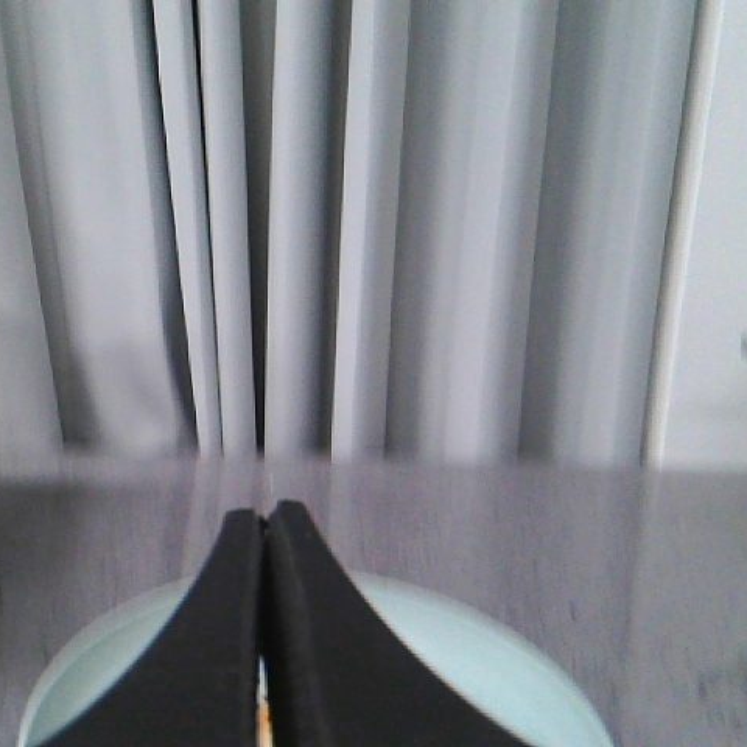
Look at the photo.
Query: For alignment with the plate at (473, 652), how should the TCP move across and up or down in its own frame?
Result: 87 millimeters right, then 160 millimeters down
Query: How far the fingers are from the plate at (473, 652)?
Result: 242 millimeters
